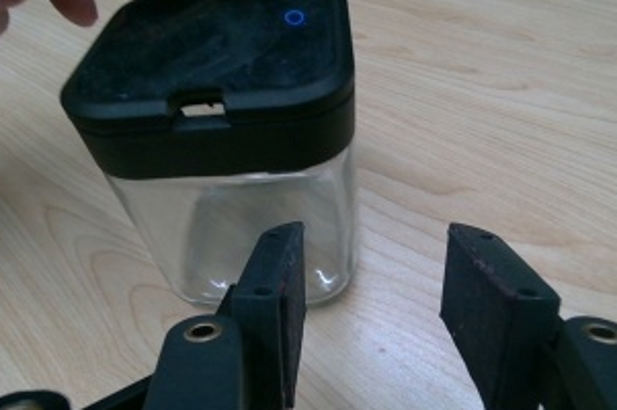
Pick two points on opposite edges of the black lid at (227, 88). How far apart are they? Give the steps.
Real size ≈ 6.8 cm
Edges: (64, 88), (353, 88)
Apparent size = 353 - 64 = 289 px
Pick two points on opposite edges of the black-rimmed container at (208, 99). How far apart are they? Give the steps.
Real size ≈ 6.3 cm
Edges: (91, 150), (349, 150)
Apparent size = 349 - 91 = 258 px
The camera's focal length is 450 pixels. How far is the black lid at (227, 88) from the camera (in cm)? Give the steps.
Depth = focal length × real size / apparent size = 450 × 6.8 / 289 = 10.6 cm
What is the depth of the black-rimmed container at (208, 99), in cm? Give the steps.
Depth = focal length × real size / apparent size = 450 × 6.3 / 258 = 11.0 cm
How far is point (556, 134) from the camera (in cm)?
22.4
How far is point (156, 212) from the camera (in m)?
0.125
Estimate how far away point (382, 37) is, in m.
0.304
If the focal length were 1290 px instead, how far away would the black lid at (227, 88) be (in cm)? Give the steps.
Depth = focal length × real size / apparent size = 1290 × 6.8 / 289 = 30.4 cm
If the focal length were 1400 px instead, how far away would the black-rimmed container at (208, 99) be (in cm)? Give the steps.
Depth = focal length × real size / apparent size = 1400 × 6.3 / 258 = 34.2 cm
